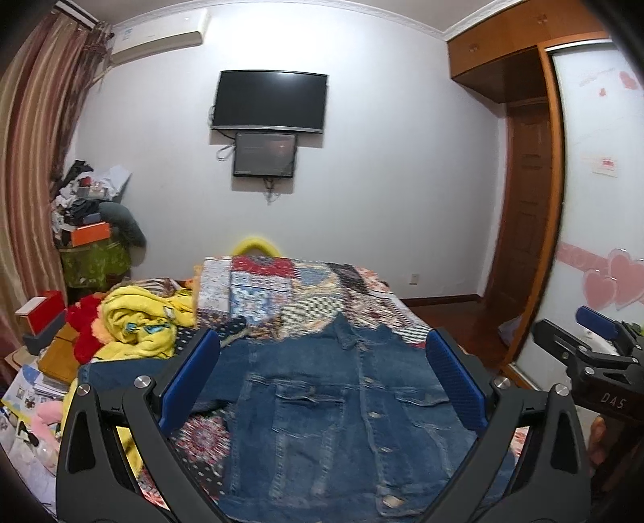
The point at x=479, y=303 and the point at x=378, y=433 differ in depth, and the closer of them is the point at x=378, y=433.
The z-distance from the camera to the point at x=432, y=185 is 1.84 metres.
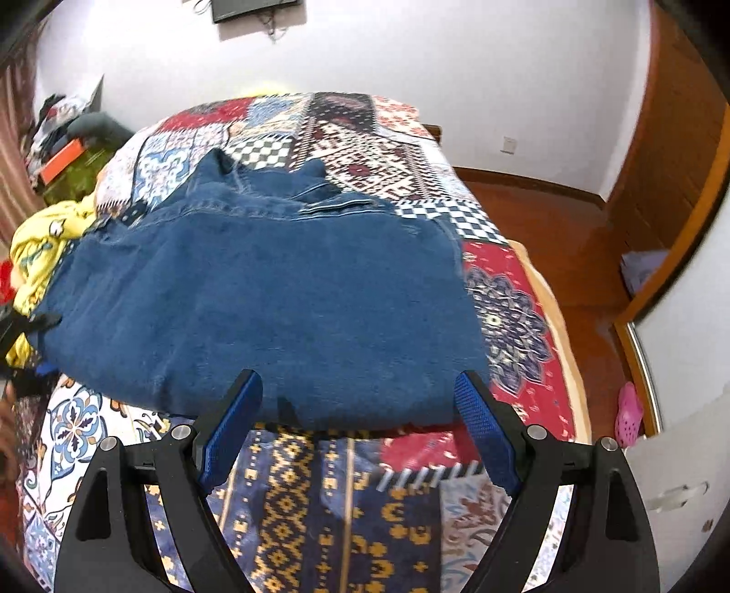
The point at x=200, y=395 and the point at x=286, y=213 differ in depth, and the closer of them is the point at x=200, y=395.
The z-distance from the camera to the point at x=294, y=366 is 0.16 metres.
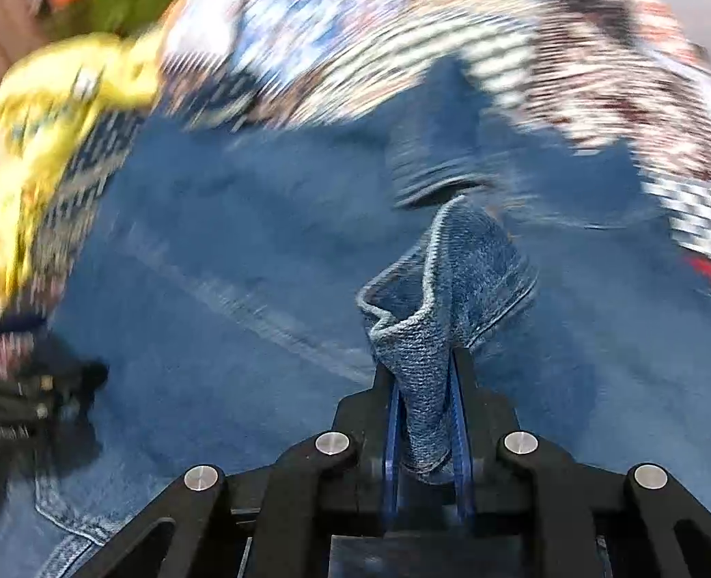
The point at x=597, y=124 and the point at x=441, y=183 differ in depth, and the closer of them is the point at x=441, y=183.
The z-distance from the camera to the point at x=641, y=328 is 0.18 metres.
